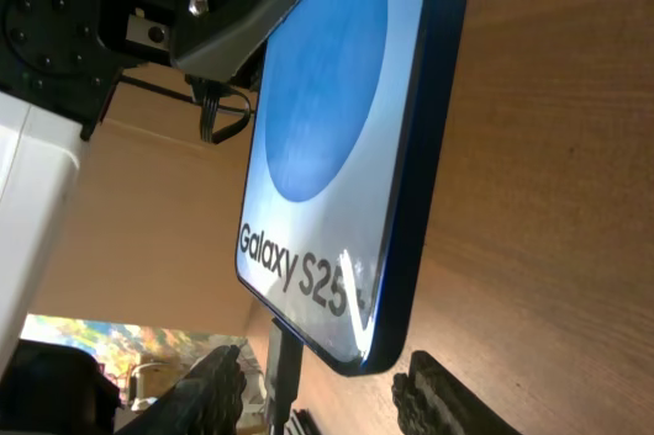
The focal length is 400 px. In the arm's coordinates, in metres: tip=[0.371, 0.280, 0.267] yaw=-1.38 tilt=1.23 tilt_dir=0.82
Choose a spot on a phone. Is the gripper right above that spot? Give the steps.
Phone: pixel (359, 54)
Spot straight below the gripper: (323, 367)
Error right in the picture ≈ 0.043 m
Error up in the picture ≈ 0.051 m
Picture right, in the arm's axes = (cos(yaw), sin(yaw)) = (cos(-1.38), sin(-1.38)) = (0.190, -0.982)
Picture up, in the arm's axes = (-sin(yaw), cos(yaw)) = (0.982, 0.190)
Move = error right · picture right + error up · picture up = 0.043 · (0.190, -0.982) + 0.051 · (0.982, 0.190) = (0.058, -0.033) m
Goal = tip + move = (0.371, 0.280) + (0.058, -0.033) = (0.429, 0.247) m
Distance to move = √(0.058² + (-0.033)²) = 0.067 m
Lined up (within 0.02 m)? 0.067 ≥ 0.02, so no
